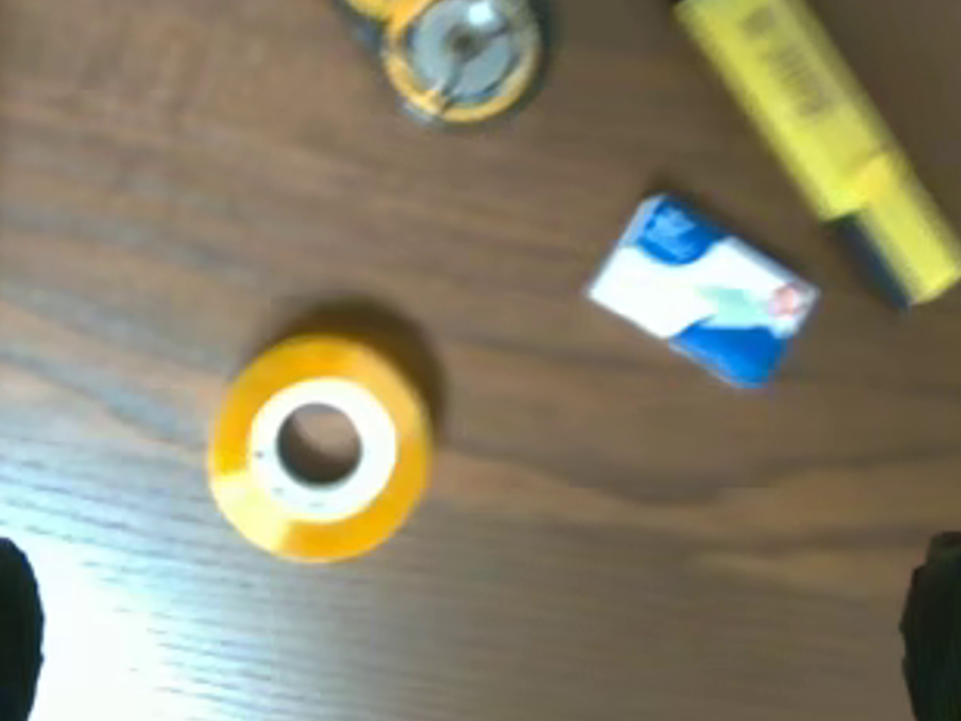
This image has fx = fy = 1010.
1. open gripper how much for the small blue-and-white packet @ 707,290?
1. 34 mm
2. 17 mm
1
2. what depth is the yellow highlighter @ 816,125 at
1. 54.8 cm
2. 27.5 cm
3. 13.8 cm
2
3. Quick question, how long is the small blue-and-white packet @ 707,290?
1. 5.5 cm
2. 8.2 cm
1
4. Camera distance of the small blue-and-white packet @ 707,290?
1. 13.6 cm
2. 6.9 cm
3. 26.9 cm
3
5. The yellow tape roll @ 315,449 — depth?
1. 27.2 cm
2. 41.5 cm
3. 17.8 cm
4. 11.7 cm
1
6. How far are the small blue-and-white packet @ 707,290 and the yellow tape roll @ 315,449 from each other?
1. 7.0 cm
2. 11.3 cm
2
